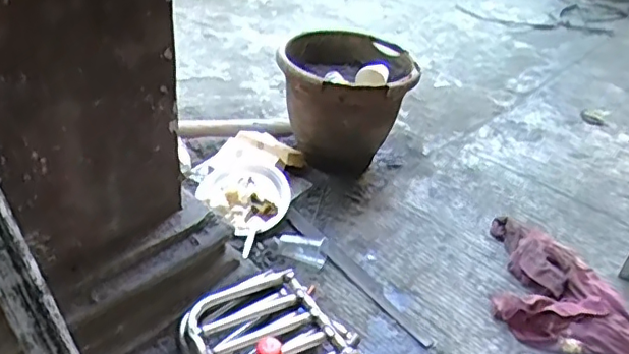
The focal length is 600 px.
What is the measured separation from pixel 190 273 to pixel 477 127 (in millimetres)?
1098

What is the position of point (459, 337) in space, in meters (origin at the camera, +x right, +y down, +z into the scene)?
(0.282, 0.312, 1.169)

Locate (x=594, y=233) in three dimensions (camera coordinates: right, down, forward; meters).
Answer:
(0.690, 0.139, 1.476)

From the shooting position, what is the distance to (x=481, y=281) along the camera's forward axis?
1.306m

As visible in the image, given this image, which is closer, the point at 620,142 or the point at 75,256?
the point at 75,256

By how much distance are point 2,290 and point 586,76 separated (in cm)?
228.5

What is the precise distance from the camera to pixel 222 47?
226.9 centimetres

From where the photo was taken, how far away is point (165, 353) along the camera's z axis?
1.070 metres

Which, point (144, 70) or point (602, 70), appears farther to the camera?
point (602, 70)

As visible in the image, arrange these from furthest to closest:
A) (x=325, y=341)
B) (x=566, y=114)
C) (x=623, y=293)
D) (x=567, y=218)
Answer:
1. (x=566, y=114)
2. (x=567, y=218)
3. (x=623, y=293)
4. (x=325, y=341)

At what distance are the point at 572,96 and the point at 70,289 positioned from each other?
1.824 m

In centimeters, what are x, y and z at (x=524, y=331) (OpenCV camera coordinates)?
(40.5, 29.7, 115.8)

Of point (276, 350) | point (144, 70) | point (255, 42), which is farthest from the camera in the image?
point (255, 42)

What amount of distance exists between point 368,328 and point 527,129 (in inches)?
40.00

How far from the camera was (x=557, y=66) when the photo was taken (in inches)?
89.81

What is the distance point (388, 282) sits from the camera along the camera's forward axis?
49.96 inches

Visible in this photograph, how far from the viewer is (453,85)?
205.0cm

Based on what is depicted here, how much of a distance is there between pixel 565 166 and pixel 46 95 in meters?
1.411

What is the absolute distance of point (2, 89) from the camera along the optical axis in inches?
30.43

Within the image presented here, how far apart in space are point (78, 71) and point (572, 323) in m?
0.990

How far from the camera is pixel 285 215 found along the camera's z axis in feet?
4.604

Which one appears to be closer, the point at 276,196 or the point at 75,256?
the point at 75,256

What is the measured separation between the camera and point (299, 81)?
4.704ft
